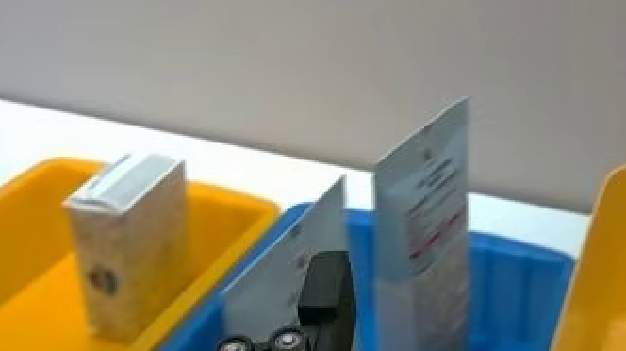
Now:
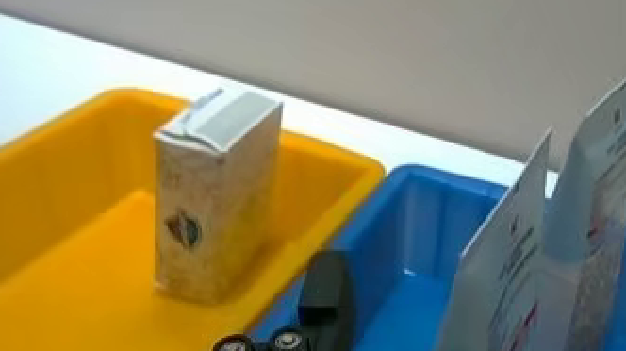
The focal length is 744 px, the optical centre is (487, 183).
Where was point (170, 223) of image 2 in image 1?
[91, 276]
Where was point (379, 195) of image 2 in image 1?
[275, 232]
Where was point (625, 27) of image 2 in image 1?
[506, 57]
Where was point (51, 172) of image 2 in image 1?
out of view
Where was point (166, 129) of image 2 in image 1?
[76, 196]
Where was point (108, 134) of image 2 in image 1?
[41, 201]
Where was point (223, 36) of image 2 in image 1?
[159, 95]
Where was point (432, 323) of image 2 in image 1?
hidden
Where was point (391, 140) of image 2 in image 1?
[314, 176]
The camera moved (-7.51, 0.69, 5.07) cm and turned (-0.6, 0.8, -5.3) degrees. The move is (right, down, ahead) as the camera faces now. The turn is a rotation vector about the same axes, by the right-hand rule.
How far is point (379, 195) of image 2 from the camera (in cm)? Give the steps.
In image 1: (275, 232)
Lens distortion: small
With the camera's turn undone = (275, 232) rotated by (0.6, -0.8, 5.3) degrees = (261, 204)
Shift in x = 261 - 379 = -118 px
Pixels from centre = 261 - 487 = -226 px
Depth = (focal length * move right - pixels from centre * move ahead) / shift = (744 * (-7.51) - (-226) * 5.07) / (-118) = (-5587.44 - (-1145.82)) / (-118) = -4441.62 / (-118) = 37.6 cm
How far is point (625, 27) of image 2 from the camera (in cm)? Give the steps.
In image 1: (506, 57)
Lens distortion: small
With the camera's turn undone = (506, 57) rotated by (0.6, -0.8, 5.3) degrees = (508, 51)
Shift in x = 508 - 625 = -117 px
Pixels from centre = 508 - 487 = 21 px
Depth = (focal length * move right - pixels from centre * move ahead) / shift = (744 * (-7.51) - 21 * 5.07) / (-117) = (-5587.44 - 106.47) / (-117) = -5693.91 / (-117) = 48.7 cm
